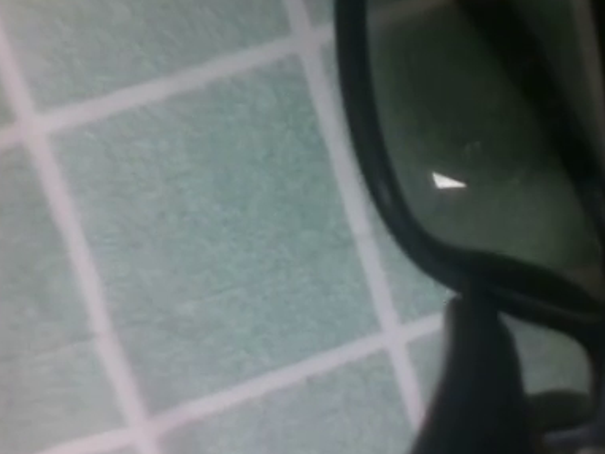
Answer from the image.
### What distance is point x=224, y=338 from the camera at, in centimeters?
About 14.5 cm from the camera.

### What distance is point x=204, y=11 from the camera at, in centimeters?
About 13.2 cm from the camera.

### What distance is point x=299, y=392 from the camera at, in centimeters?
About 14.9 cm from the camera.

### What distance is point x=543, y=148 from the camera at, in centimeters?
About 14.3 cm from the camera.

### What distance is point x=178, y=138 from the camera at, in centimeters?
About 13.6 cm from the camera.

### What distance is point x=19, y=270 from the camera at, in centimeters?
About 13.8 cm from the camera.

